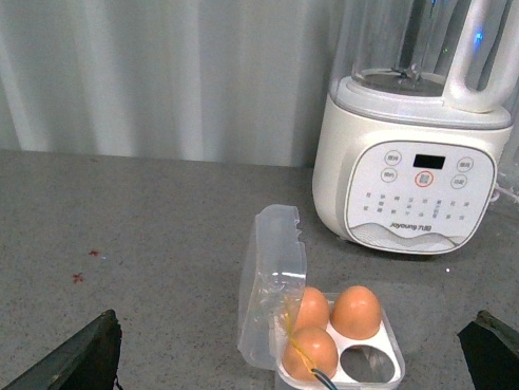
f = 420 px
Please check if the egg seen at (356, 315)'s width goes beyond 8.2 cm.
no
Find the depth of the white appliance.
about 50.7 cm
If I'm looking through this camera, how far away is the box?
about 32.5 cm
